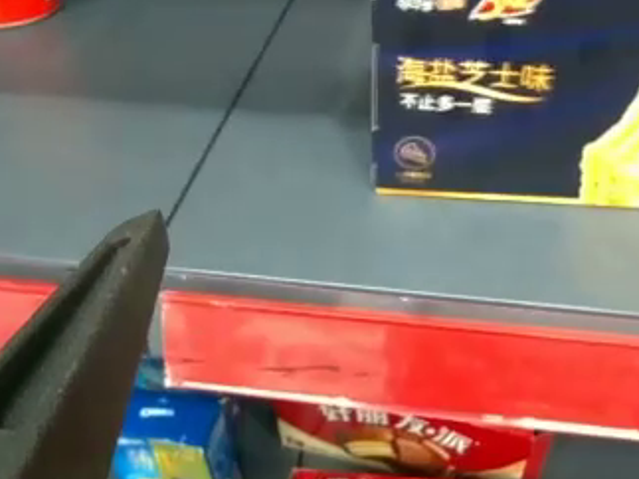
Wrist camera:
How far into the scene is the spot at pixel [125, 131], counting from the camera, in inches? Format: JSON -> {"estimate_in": 13.3}
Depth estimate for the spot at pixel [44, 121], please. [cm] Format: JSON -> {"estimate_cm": 34.9}
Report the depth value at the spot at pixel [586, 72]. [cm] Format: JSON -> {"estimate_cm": 23.1}
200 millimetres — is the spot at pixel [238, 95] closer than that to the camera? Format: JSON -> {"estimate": false}
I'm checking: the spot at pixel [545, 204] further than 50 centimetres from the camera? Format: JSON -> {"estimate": false}
